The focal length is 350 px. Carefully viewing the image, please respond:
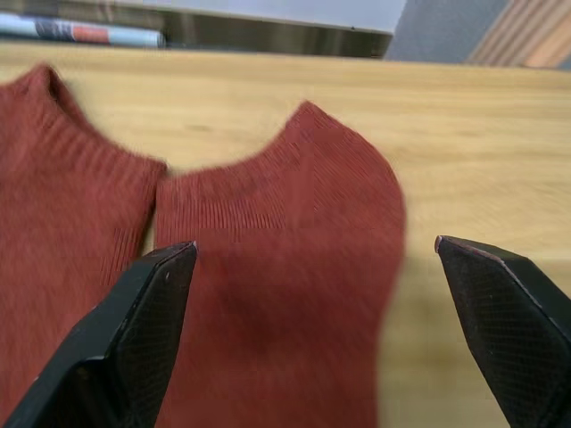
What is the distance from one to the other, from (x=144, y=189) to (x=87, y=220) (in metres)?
0.03

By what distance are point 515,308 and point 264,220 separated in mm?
95

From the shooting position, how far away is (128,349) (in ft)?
0.20

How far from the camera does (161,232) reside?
0.14 metres

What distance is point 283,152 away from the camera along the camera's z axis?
0.17 metres

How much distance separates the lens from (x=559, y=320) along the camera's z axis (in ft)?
0.20

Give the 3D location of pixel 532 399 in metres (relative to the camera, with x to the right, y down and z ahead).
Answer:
(0.047, 0.034, 0.065)

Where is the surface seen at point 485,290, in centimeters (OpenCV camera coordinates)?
(4.7, 1.7, 8.0)

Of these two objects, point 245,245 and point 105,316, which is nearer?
point 105,316

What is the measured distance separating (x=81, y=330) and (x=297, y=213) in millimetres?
99

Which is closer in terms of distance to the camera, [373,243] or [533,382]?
[533,382]

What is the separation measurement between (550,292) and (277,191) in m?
0.11

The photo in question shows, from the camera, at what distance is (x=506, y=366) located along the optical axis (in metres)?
0.07

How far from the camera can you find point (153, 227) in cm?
14.5

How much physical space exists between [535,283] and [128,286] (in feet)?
0.27

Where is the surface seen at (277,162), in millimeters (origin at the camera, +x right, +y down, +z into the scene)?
(-4, -26, 166)

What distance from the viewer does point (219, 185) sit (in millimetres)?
155

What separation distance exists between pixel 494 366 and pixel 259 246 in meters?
0.09

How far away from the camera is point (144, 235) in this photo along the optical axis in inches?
5.64

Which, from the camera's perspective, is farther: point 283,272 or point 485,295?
point 283,272

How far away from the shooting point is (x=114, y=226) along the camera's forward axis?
0.14 m
